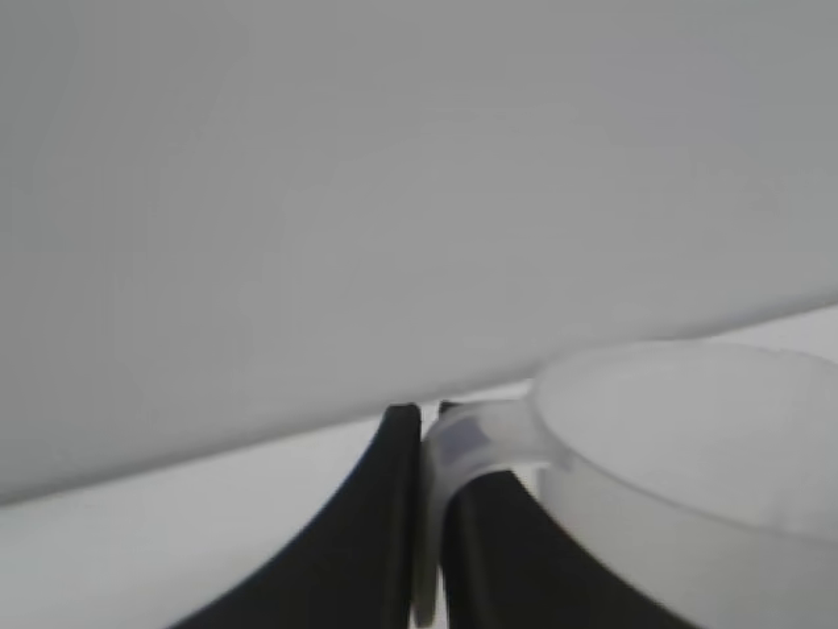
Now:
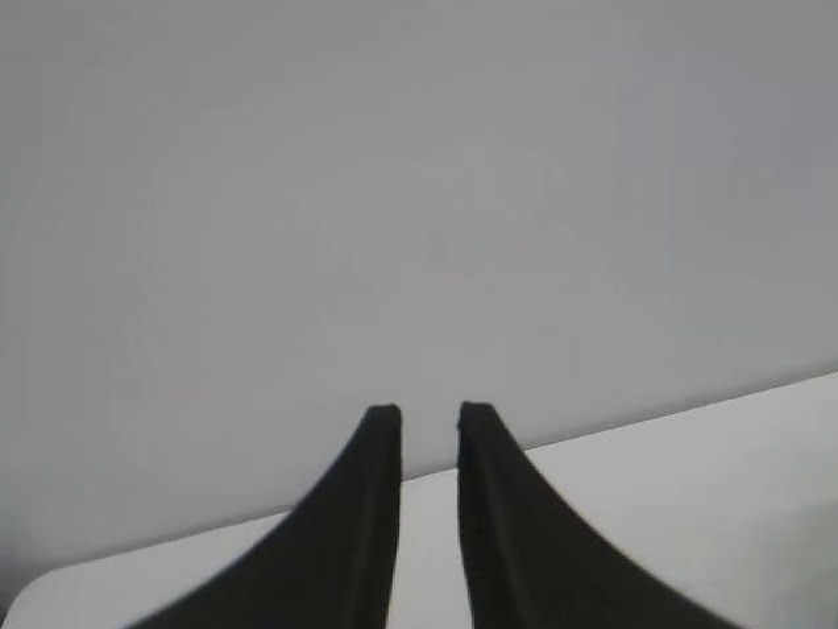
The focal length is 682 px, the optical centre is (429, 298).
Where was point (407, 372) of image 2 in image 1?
[43, 318]
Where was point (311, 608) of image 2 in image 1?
on the gripper
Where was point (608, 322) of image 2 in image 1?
[416, 243]
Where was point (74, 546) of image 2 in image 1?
out of view
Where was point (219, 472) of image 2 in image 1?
out of view
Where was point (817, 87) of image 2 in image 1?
out of view
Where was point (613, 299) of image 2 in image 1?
[425, 206]
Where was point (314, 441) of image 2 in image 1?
out of view
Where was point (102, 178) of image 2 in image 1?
out of view
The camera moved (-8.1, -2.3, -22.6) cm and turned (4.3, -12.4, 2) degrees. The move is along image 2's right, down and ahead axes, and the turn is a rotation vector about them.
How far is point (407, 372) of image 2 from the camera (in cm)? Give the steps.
Match in image 1: (43, 318)
Lens distortion: small
Corrected for the turn = (43, 318) rotated by (-4.3, 12.4, -2) degrees = (219, 375)
Disparity in x = 219 - 407 = -188 px
Pixels from centre = 219 - 429 = -210 px
Depth = (focal length * move right - pixels from centre * move ahead) / disparity = (682 * (-8.1) - (-210) * (-22.6)) / (-188) = (-5524.2 - 4746) / (-188) = -10270.2 / (-188) = 54.6 cm
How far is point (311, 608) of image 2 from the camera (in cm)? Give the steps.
Match in image 1: it moves with the camera, so can't triangulate
Estimated depth ≈ 6.4 cm
